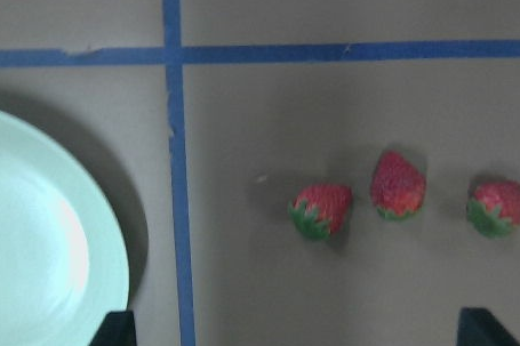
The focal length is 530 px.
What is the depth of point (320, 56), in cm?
30.4
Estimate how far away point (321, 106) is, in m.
0.313
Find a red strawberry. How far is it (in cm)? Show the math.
Location: (318, 211)
Edge pixels: (298, 230), (345, 186)
Size in the image = √((345 - 298)² + (230 - 186)²) = 64 px
Physical size ≈ 3.9 cm
Depth = focal length · physical size / size in the image = 530 · 3.9 / 64 = 32.3 cm
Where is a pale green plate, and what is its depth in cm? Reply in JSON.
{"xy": [5, 266], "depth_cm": 33.4}
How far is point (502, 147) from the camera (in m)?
0.321
